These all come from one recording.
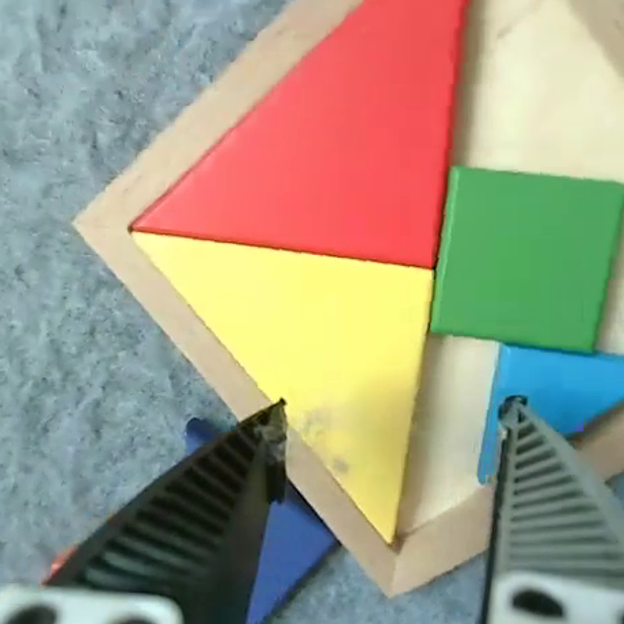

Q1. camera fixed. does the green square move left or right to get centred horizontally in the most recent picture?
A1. Left

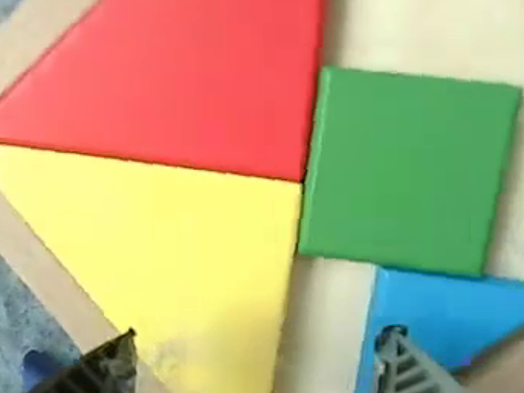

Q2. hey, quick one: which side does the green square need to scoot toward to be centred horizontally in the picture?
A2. Left

